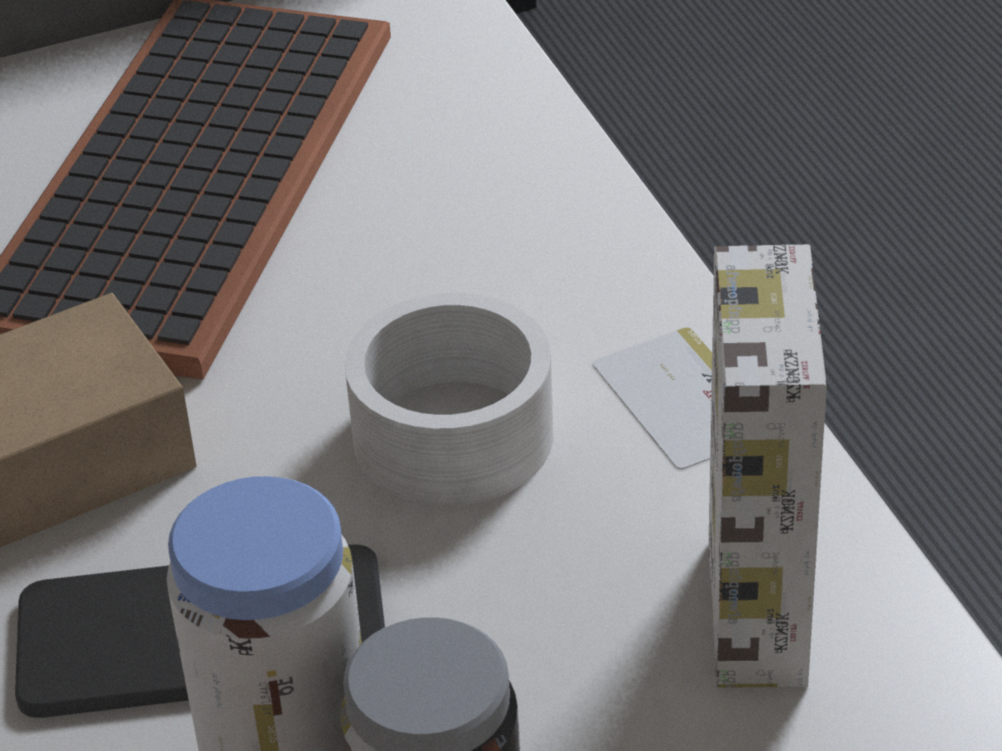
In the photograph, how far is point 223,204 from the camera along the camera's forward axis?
1.255 meters

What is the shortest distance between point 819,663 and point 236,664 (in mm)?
262

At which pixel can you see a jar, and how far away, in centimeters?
(263, 615), 89.0 centimeters

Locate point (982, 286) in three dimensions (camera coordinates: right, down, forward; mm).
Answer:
(485, -90, 2468)

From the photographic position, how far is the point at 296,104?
1320 mm

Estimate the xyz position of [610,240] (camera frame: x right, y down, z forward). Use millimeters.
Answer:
(56, -69, 1247)

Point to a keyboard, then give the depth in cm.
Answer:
(191, 173), 127.7 cm

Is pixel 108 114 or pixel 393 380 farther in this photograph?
pixel 108 114

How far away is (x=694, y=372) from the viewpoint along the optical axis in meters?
1.167

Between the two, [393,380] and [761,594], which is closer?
[761,594]

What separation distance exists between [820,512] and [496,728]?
260 mm

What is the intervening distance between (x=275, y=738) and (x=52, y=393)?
0.797ft

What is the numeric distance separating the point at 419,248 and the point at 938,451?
1143 millimetres

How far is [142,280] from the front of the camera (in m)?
1.212

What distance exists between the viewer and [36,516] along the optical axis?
3.605ft

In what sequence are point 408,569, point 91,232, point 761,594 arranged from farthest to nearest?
point 91,232 > point 408,569 > point 761,594

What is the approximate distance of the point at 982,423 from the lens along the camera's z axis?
231.7 centimetres

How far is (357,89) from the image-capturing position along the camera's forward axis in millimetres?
1346

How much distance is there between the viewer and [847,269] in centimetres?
249.8
